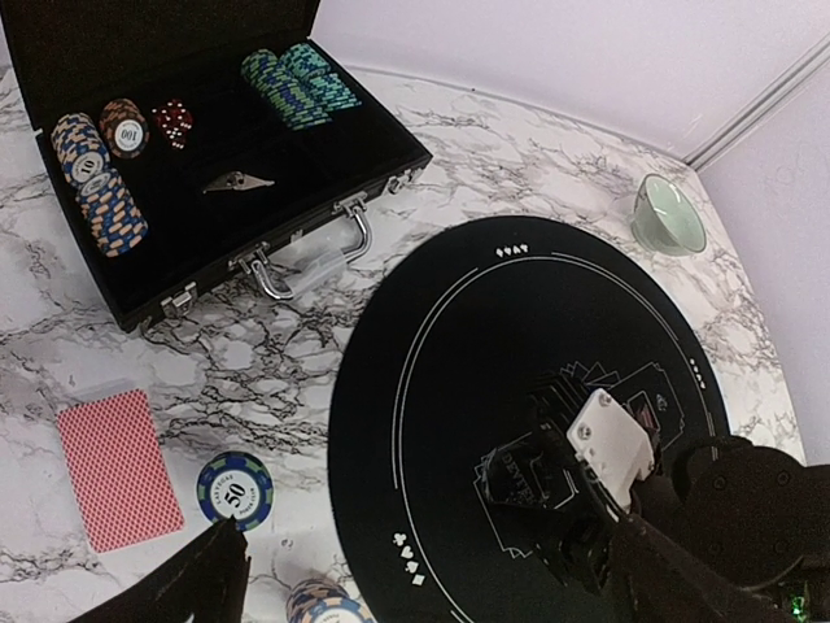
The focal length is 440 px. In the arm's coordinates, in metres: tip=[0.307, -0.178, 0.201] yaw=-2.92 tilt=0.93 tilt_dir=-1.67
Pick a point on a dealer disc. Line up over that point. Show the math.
Dealer disc: at (235, 487)
Where the gripper would land: (310, 523)
Offset right in the image ≈ -0.048 m
Offset up in the image ≈ 0.017 m
Image right, in the arm's axes = (cos(yaw), sin(yaw)) = (cos(-2.92), sin(-2.92)) = (-0.976, -0.220)
Image up, in the arm's axes = (-sin(yaw), cos(yaw)) = (0.220, -0.976)
Move = offset right × image right + offset up × image up = -0.048 × (-0.976, -0.220) + 0.017 × (0.220, -0.976) = (0.051, -0.006) m
Target = tip + move = (0.307, -0.178) + (0.051, -0.006) = (0.358, -0.184) m
Length of the move = √(0.051² + (-0.006)²) = 0.051 m
Already lined up (within 0.02 m)? 0.051 ≥ 0.02, so no
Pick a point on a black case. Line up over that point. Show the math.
Black case: at (82, 55)
Where the gripper would land: (310, 523)
Offset right in the image ≈ -0.242 m
Offset up in the image ≈ 0.299 m
Image right, in the arm's axes = (cos(yaw), sin(yaw)) = (cos(-2.92), sin(-2.92)) = (-0.976, -0.220)
Image up, in the arm's axes = (-sin(yaw), cos(yaw)) = (0.220, -0.976)
Move = offset right × image right + offset up × image up = -0.242 × (-0.976, -0.220) + 0.299 × (0.220, -0.976) = (0.302, -0.239) m
Target = tip + move = (0.307, -0.178) + (0.302, -0.239) = (0.609, -0.417) m
Length of the move = √(0.302² + (-0.239)²) = 0.385 m
Already lined up (within 0.02 m)? 0.385 ≥ 0.02, so no
